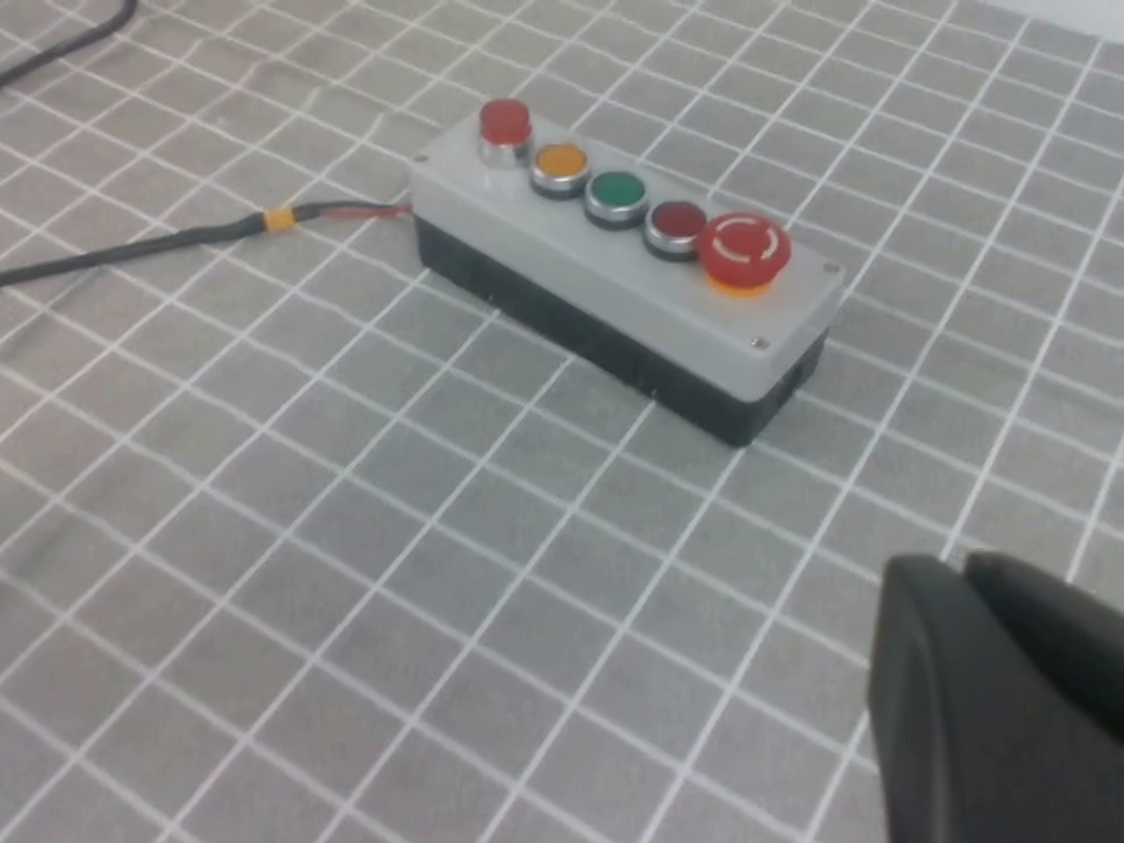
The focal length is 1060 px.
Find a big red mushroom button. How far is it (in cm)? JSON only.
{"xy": [743, 246], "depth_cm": 44.8}
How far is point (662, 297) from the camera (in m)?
0.456
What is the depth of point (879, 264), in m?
0.562
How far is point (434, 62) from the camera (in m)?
0.676
